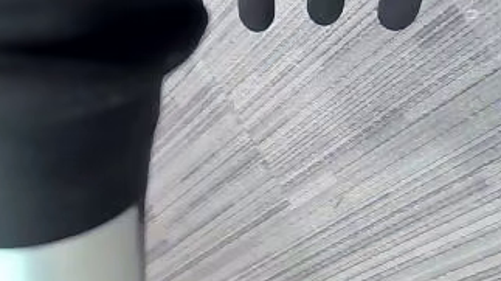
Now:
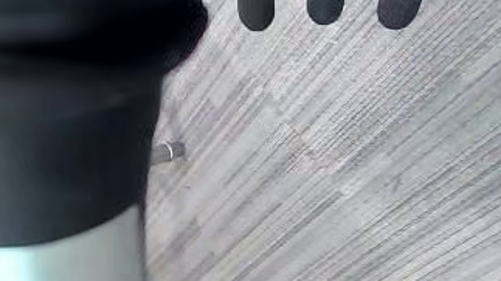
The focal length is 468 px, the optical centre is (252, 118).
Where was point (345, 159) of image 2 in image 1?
[295, 172]
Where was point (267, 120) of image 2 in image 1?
[227, 126]
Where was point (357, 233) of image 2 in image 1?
[299, 240]
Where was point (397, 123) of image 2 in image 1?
[345, 147]
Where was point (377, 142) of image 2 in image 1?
[325, 161]
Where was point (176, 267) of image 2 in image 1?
hidden
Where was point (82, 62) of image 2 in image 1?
on the gripper
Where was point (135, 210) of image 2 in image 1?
on the gripper
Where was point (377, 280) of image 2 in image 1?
out of view
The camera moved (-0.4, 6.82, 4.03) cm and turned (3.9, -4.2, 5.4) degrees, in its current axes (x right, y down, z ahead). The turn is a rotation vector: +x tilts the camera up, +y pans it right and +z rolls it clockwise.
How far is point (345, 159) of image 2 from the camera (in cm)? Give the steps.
In image 1: (295, 172)
Lens distortion: small
With the camera's turn undone = (295, 172) rotated by (-3.9, 4.2, -5.4) degrees = (337, 199)
Parallax in y = 199 − 159 = 40 px
Pixels from centre = 199 − 118 = 81 px
Depth = (focal length × move down − pixels from centre × move ahead) ÷ parallax = (468 × 6.82 − 81 × 4.03) ÷ 40 = (3191.76 − 326.43) ÷ 40 = 2865.33 ÷ 40 = 71.6 cm
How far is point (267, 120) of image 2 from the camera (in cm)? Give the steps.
In image 1: (227, 126)
Lens distortion: small
With the camera's turn undone = (227, 126) rotated by (-3.9, 4.2, -5.4) degrees = (264, 159)
Parallax in y = 159 − 120 = 39 px
Pixels from centre = 159 − 118 = 41 px
Depth = (focal length × move down − pixels from centre × move ahead) ÷ parallax = (468 × 6.82 − 41 × 4.03) ÷ 39 = (3191.76 − 165.23) ÷ 39 = 3026.53 ÷ 39 = 77.6 cm
